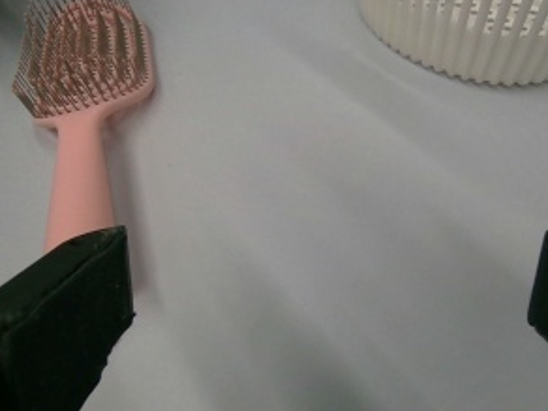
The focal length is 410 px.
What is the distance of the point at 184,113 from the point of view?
231mm

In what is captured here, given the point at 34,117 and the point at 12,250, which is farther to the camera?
the point at 34,117

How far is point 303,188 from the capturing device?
0.189 m

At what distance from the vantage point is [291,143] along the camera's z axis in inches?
8.13

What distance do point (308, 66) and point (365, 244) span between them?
0.122m

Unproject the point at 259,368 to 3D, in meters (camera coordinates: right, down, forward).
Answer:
(-0.005, 0.059, 0.147)

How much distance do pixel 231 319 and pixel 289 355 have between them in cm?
2.7

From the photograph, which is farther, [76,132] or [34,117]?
[34,117]

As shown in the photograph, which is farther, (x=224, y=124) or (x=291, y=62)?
(x=291, y=62)

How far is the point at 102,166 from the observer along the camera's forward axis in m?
0.192

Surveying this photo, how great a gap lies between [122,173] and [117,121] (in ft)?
0.137

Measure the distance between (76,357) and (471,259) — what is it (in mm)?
144

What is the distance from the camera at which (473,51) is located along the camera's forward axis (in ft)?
0.638

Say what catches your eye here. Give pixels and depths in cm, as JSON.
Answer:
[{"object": "brush", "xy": [83, 55], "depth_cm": 25.5}]

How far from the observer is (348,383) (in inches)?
5.48

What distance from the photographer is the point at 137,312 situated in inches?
6.54

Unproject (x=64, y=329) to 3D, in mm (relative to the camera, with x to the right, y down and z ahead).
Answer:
(-31, 18, 61)

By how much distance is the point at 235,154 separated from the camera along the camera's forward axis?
20.8 centimetres
